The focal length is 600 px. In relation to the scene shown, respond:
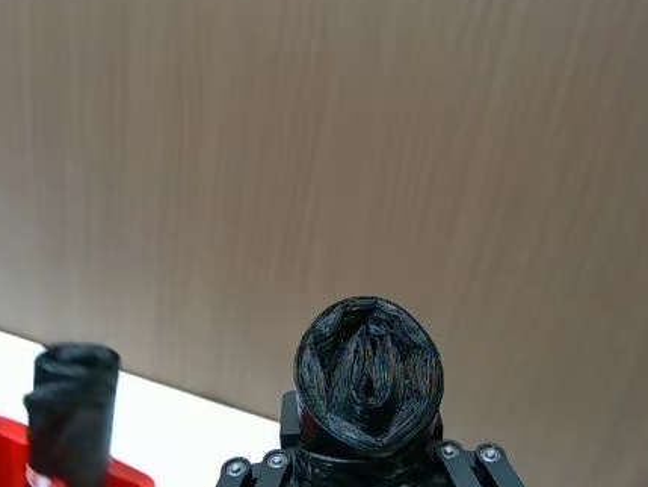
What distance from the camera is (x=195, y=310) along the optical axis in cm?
54.3

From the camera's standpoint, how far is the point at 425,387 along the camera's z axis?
0.136 m

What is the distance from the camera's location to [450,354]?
488 millimetres

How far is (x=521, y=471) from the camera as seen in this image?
1.677 ft

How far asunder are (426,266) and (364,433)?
34.6 centimetres

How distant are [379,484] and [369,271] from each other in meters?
0.352

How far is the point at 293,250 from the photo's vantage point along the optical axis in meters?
0.492

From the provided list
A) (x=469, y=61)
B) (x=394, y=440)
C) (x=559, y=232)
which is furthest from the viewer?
(x=559, y=232)

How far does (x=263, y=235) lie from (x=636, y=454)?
0.350 m

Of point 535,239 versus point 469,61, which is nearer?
point 469,61

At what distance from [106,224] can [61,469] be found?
240 mm

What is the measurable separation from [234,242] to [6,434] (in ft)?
0.697

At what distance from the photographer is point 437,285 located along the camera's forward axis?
46.8cm

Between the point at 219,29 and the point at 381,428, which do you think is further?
the point at 219,29

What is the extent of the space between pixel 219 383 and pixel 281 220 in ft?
0.602

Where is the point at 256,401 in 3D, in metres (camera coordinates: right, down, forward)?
(-0.063, 0.147, 0.564)

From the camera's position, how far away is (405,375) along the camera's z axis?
13.8 cm

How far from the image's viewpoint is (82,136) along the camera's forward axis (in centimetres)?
50.7

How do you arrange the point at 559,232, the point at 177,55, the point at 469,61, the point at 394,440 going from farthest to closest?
the point at 177,55, the point at 559,232, the point at 469,61, the point at 394,440

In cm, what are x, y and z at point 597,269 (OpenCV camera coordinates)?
(19.9, 1.9, 42.7)

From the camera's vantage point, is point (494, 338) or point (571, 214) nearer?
point (571, 214)

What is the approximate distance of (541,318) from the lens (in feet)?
1.487

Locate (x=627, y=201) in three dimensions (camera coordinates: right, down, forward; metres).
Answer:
(0.211, -0.029, 0.403)
